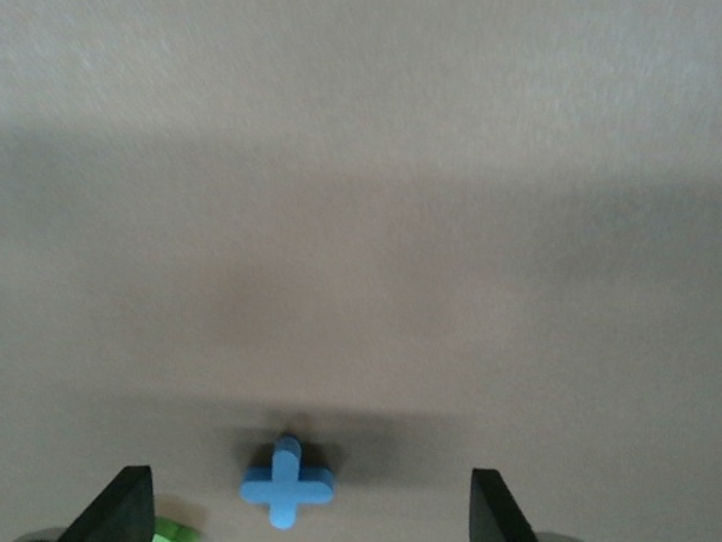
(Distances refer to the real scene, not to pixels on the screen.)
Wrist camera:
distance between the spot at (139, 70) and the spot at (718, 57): 15 cm.
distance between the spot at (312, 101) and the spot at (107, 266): 8 cm.
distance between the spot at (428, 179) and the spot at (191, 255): 7 cm.
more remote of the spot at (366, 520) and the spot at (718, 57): The spot at (366, 520).
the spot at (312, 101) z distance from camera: 15 cm.
